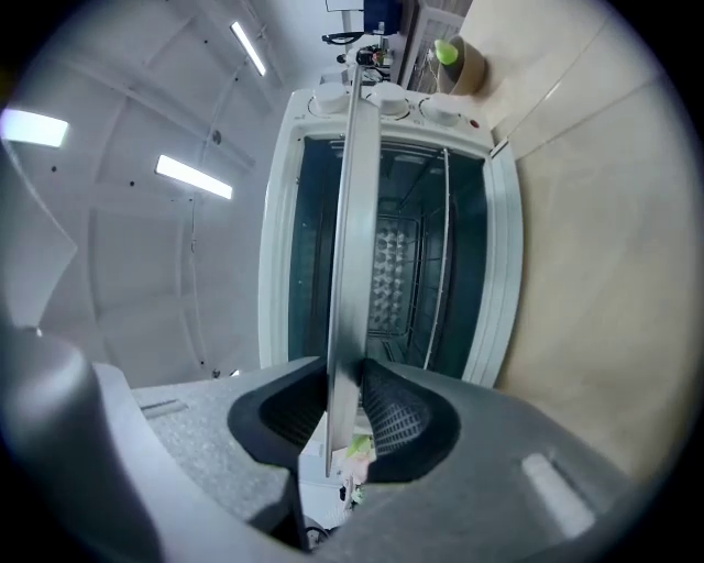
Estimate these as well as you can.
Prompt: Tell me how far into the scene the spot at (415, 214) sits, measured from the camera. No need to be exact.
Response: Around 35 centimeters.

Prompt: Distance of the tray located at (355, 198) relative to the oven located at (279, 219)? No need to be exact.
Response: Approximately 10 centimeters.

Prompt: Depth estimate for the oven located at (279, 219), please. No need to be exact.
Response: Around 15 centimeters.

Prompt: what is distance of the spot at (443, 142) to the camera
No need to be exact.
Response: Estimated at 13 centimeters.

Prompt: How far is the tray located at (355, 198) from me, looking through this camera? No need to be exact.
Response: Roughly 8 centimeters from the viewpoint.

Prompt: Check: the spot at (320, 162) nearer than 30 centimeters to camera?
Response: yep

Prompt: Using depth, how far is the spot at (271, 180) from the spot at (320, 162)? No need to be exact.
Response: Somewhere around 7 centimeters.

